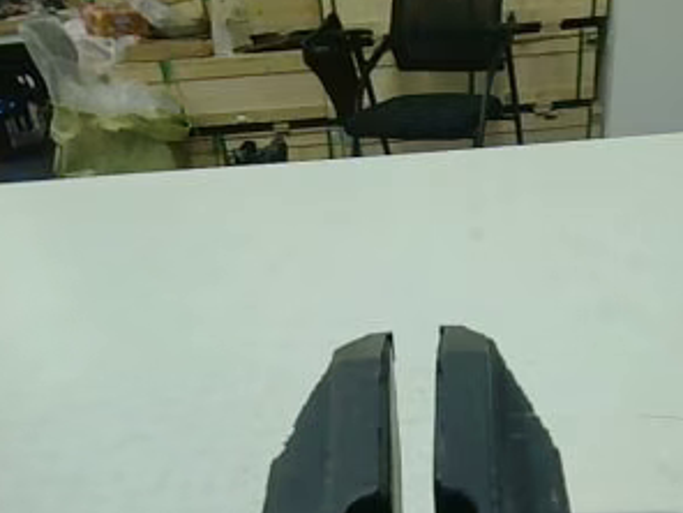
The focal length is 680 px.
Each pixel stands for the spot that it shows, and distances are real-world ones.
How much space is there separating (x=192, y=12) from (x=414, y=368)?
9.404ft

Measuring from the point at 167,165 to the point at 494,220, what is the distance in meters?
2.284

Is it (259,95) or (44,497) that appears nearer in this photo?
(44,497)

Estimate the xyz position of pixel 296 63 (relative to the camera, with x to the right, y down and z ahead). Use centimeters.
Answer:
(-15.3, -68.3, 266.1)

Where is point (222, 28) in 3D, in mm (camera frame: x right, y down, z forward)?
(-433, -833, 2808)

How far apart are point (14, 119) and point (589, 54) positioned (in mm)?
2934

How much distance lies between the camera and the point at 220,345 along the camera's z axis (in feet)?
1.037

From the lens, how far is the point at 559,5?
2504 mm

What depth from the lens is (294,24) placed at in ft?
9.231

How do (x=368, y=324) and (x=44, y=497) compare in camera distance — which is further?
(x=368, y=324)

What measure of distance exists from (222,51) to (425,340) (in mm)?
2632

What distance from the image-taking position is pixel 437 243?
1.305ft

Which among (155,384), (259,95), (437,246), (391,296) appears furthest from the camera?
(259,95)

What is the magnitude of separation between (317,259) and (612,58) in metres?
2.345

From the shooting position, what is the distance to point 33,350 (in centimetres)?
33.7

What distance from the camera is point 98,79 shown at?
257.2 cm

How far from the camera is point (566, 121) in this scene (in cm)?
262.6

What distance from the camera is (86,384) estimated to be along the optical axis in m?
0.300

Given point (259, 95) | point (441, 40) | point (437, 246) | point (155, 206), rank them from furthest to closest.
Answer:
point (259, 95)
point (441, 40)
point (155, 206)
point (437, 246)

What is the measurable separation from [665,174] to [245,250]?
0.291 meters

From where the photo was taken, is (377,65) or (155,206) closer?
(155,206)

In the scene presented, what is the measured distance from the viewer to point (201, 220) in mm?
491

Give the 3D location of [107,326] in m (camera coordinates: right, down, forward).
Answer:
(-0.114, 0.036, 0.350)
